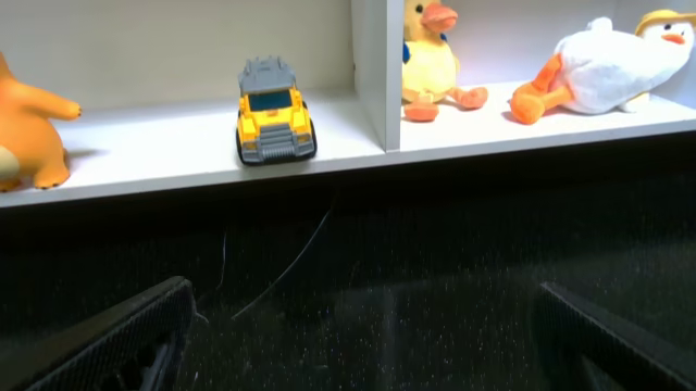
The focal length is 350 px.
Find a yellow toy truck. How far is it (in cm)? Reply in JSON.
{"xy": [276, 137], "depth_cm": 26.7}
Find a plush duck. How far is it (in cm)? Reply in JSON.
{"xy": [610, 64], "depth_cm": 30.2}
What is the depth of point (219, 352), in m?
0.26
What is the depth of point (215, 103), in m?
0.43
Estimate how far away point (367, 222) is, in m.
0.38
